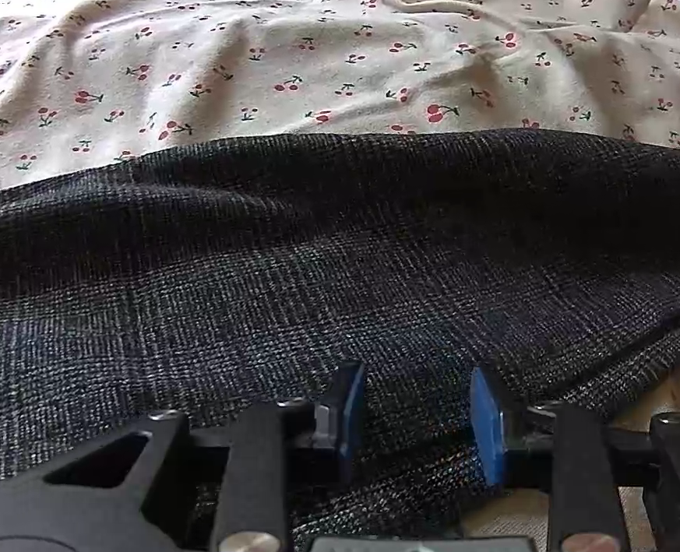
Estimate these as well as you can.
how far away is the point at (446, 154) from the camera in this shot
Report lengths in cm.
24.0 cm.
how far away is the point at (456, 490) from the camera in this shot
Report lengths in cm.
15.7 cm.
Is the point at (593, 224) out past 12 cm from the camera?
Yep.
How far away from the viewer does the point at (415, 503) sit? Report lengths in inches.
6.0 in.
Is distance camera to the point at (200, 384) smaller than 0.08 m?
Nope.
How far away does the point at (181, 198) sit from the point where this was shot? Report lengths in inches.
8.5 in.
